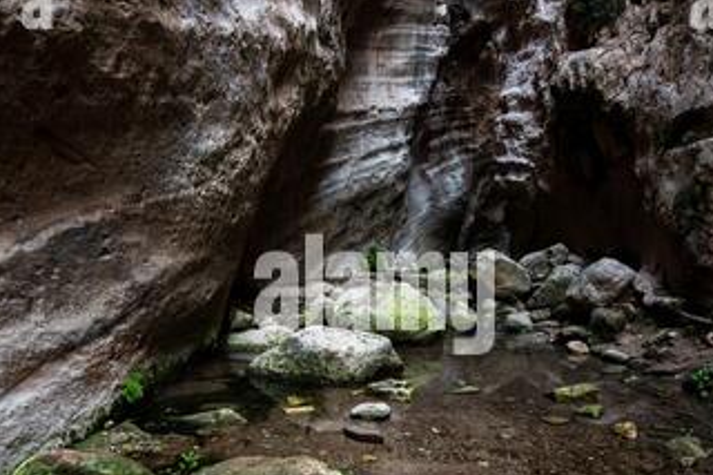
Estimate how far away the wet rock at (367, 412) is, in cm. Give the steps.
Opposite edges: (348, 411), (392, 413)
Physical size ≈ 36.2 cm
Apparent size = sqrt((392 - 348)^2 + (413 - 411)^2) = 44 px
Focal length ≈ 640 px
Distance = focal length * physical size / apparent size = 640 * 36.2 / 44 = 526.5 cm
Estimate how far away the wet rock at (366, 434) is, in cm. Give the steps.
Opposite edges: (342, 430), (384, 435)
Physical size ≈ 31.5 cm
Apparent size = sqrt((384 - 342)^2 + (435 - 430)^2) = 42 px
Distance = focal length * physical size / apparent size = 640 * 31.5 / 42 = 480.0 cm
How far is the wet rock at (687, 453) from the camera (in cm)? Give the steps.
Opposite edges: (668, 451), (707, 452)
Physical size ≈ 28.1 cm
Apparent size = sqrt((707 - 668)^2 + (452 - 451)^2) = 39 px
Distance = focal length * physical size / apparent size = 640 * 28.1 / 39 = 461.1 cm
